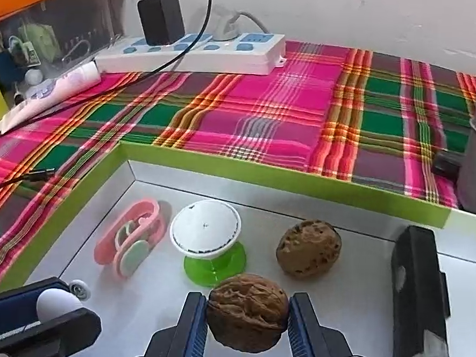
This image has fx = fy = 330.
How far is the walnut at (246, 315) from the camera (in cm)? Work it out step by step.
Physical span ≈ 2.8 cm
Endpoints: (242, 352), (252, 274)
Span in the image = √((252 - 242)² + (352 - 274)²) = 79 px
Distance = focal length × physical span / span in the image = 330 × 2.8 / 79 = 11.7 cm
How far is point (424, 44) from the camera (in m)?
0.374
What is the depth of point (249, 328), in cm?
10.6
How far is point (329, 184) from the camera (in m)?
0.162
